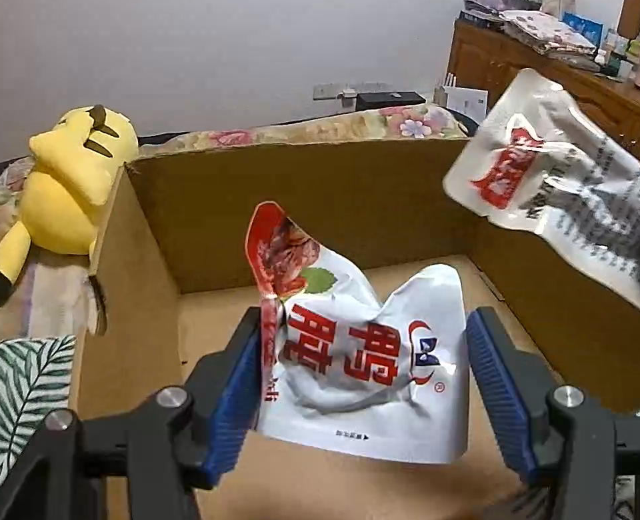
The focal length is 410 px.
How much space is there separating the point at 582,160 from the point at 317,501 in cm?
21.8

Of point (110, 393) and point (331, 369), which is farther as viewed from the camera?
point (110, 393)

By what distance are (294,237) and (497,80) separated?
194.5 cm

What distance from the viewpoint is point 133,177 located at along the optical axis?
9.56 inches

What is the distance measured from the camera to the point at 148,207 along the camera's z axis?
26.1 cm

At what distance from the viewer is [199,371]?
9.1 centimetres

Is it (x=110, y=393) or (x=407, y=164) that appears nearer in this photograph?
(x=110, y=393)

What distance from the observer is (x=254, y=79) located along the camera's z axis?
5.778 feet

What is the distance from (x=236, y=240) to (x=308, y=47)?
1735 mm

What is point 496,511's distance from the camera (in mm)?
199

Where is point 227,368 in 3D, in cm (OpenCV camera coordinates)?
(-2.2, 2.5, 9.2)

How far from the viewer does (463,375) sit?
11.1 cm

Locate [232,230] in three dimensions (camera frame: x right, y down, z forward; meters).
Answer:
(-0.063, -0.020, 0.291)

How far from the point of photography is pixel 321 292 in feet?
0.40

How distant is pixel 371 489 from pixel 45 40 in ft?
6.34

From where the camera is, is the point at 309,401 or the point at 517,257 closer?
the point at 309,401

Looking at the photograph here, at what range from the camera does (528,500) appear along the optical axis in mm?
201
